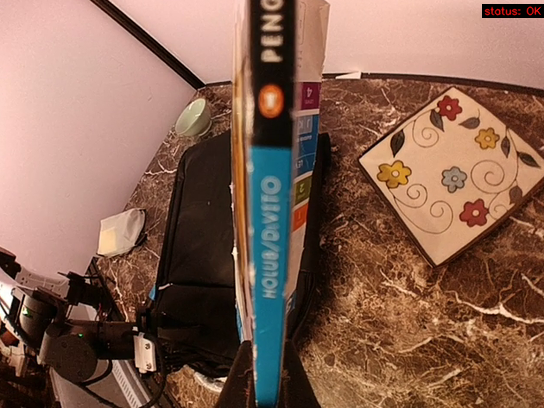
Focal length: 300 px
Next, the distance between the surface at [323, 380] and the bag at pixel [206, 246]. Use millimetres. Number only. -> 275
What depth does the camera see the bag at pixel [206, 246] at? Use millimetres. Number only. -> 473
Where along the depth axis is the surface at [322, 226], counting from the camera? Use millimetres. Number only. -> 439
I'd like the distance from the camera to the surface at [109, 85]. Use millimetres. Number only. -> 797
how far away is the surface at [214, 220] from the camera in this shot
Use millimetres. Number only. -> 483
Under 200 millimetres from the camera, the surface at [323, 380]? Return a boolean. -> false
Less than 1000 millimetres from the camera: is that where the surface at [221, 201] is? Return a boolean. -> true
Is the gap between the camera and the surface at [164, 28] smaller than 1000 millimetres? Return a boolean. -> true
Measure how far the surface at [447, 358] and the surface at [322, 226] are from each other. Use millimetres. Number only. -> 257
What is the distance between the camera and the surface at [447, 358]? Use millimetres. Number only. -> 260
